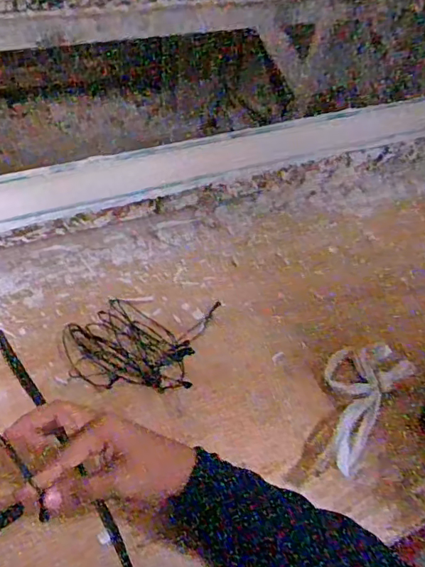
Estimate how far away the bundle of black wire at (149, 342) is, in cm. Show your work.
Edge pixels: (62, 330), (203, 333)
Physical span ~ 16.0 cm
Span in the image = sqrt((203 - 62)**2 + (333 - 330)**2) = 141 px
Focal length ~ 500 px
Distance from the camera = focal length * physical span / span in the image = 500 * 16.0 / 141 = 56.7 cm
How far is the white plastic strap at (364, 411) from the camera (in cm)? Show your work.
Edge pixels: (408, 360), (341, 474)
Physical span ~ 14.0 cm
Span in the image = sqrt((408 - 341)**2 + (474 - 360)**2) = 132 px
Distance from the camera = focal length * physical span / span in the image = 500 * 14.0 / 132 = 53.0 cm
